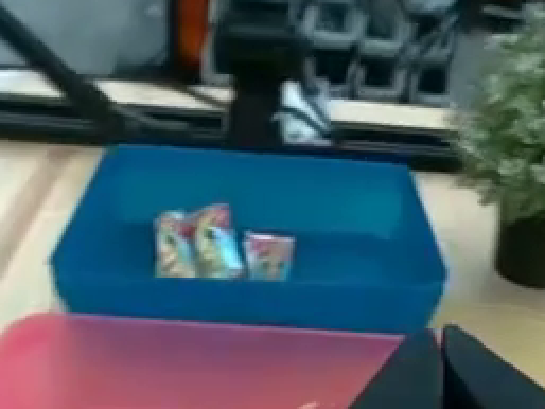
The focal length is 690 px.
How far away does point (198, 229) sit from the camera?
0.55m

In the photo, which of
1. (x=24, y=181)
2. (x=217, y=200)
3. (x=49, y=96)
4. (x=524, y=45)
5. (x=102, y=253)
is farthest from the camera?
(x=49, y=96)

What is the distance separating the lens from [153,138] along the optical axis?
71.6 centimetres

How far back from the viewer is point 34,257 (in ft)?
1.81

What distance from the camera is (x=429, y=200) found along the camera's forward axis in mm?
671

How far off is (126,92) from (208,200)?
292 mm

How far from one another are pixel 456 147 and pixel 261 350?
8.59 inches

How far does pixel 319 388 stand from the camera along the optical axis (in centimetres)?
40.1

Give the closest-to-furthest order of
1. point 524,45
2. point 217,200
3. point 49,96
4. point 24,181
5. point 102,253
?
point 524,45 → point 102,253 → point 217,200 → point 24,181 → point 49,96

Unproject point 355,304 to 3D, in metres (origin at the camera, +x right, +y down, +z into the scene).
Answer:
(0.054, 0.064, 0.434)

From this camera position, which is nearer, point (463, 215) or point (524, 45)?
point (524, 45)

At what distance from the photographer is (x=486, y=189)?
1.572 ft

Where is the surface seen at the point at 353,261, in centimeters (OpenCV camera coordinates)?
(6.9, 4.8, 57.1)

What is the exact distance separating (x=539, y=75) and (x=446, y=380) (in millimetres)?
425

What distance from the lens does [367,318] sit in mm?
441

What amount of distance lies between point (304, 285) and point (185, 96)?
467mm

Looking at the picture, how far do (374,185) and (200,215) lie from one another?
14.8cm

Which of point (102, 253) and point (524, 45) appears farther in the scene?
point (102, 253)

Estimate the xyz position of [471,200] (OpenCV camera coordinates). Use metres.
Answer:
(0.202, -0.004, 0.676)

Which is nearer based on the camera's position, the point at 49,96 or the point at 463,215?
the point at 463,215

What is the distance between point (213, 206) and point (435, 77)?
1879mm

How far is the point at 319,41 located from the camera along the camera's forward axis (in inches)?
87.97

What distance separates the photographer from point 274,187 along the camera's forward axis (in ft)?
1.94
